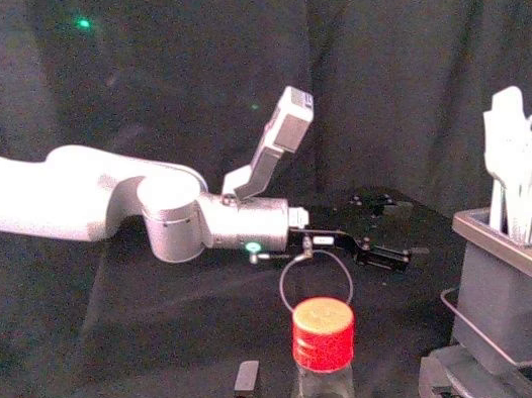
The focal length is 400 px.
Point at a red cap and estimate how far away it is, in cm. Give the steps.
Location: (324, 320)
Edges: (323, 297), (323, 371)
Size in the image = 371 − 297 = 74 px
Physical size ≈ 3.5 cm
Depth = focal length × physical size ÷ size in the image = 400 × 3.5 ÷ 74 = 18.9 cm
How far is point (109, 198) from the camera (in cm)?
38.4
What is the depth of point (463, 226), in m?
0.32
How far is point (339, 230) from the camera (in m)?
0.42
